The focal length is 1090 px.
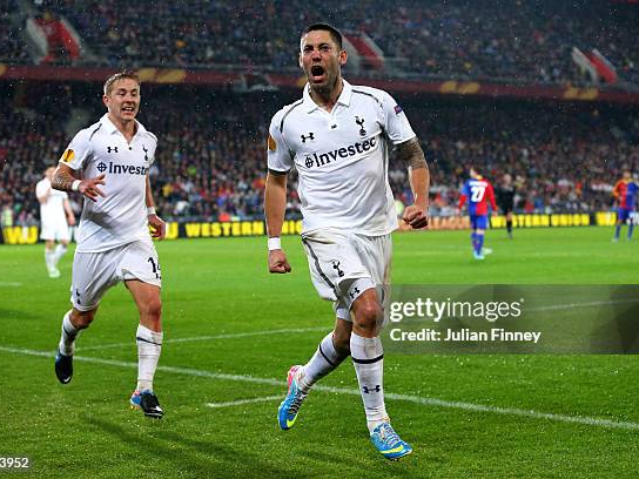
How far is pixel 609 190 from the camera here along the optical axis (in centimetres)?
5214

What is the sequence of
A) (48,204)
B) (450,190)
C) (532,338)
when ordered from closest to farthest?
(532,338) < (48,204) < (450,190)

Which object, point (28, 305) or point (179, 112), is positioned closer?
point (28, 305)

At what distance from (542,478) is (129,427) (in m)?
2.73

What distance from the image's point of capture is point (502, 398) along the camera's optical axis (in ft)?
25.1

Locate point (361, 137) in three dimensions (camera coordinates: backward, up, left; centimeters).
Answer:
(-633, 59, -24)

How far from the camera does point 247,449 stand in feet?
20.2

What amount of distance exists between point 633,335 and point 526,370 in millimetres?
3103

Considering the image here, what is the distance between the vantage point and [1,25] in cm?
4091

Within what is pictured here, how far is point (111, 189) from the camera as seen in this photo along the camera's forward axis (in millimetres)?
7876

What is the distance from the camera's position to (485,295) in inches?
634

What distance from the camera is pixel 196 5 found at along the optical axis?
4612cm

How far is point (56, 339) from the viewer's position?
11542 mm

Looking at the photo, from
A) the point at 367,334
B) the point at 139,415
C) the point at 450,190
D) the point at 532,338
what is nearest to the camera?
the point at 367,334

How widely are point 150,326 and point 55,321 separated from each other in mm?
6146

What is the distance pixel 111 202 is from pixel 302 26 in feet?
134

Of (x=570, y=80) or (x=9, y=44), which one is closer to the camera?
(x=9, y=44)

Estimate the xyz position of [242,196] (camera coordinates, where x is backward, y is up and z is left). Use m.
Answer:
(-42.63, 1.68, 3.01)

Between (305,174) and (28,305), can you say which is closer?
(305,174)

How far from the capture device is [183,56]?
4446cm

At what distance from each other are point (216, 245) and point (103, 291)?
24.2 meters

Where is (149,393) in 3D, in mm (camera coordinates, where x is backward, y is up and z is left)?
(-7144, -1012, 1113)

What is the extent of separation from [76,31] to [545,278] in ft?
95.7
